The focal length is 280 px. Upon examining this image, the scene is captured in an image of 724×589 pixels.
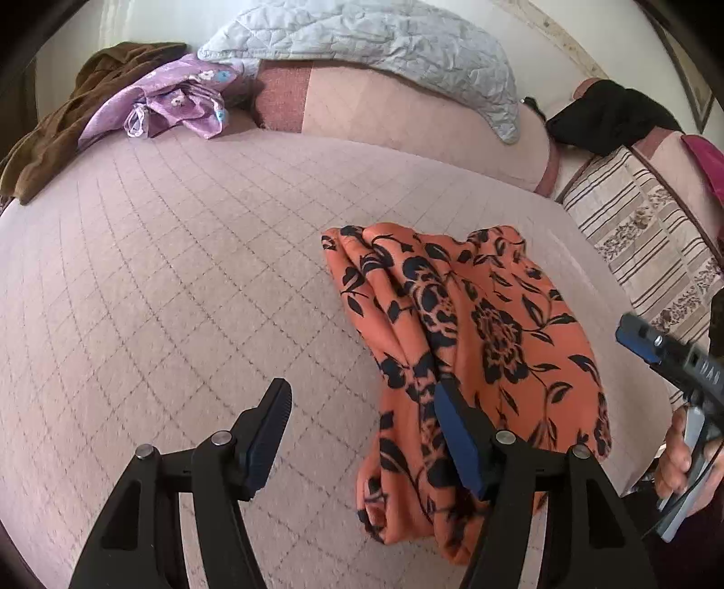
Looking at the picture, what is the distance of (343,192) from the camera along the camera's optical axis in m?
0.324

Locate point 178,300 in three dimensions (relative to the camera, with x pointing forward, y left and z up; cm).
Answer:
(18.4, 14.2, 0.8)

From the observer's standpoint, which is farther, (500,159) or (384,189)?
(500,159)

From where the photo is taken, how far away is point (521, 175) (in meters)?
0.588

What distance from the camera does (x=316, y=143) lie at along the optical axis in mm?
399

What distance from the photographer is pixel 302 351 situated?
0.637 ft

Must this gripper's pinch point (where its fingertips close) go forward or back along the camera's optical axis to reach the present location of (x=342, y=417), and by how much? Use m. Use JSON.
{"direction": "forward", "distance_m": 0.044}

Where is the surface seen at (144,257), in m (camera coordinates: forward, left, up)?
(0.193, 0.195, 0.048)

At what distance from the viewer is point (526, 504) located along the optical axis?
0.152 feet

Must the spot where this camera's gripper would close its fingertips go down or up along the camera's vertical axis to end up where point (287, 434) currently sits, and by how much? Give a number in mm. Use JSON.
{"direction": "down", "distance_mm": 42}

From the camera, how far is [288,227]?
0.262 metres

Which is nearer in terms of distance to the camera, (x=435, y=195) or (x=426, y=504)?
(x=426, y=504)

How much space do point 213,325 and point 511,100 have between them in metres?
0.663

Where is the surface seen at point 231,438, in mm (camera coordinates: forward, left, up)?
(71, 39, -38)

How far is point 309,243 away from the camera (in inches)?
10.09

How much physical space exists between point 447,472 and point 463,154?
2.046 feet

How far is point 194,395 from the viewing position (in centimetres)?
15.2

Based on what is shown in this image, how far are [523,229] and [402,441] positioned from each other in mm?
454

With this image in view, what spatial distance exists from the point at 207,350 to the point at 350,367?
10.2 centimetres

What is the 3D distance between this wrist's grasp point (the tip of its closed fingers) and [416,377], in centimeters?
3.8

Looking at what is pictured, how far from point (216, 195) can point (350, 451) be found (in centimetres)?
28.5

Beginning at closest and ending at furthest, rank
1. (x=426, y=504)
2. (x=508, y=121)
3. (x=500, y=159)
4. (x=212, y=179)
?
(x=426, y=504) < (x=212, y=179) < (x=508, y=121) < (x=500, y=159)

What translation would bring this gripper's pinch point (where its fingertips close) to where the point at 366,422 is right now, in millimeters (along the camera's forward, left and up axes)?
(46, -4, -40)

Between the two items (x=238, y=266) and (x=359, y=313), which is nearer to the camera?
(x=359, y=313)

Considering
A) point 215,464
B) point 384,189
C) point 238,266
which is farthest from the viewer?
point 384,189

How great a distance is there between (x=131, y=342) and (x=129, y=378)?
0.092ft

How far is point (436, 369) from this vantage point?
0.498 feet
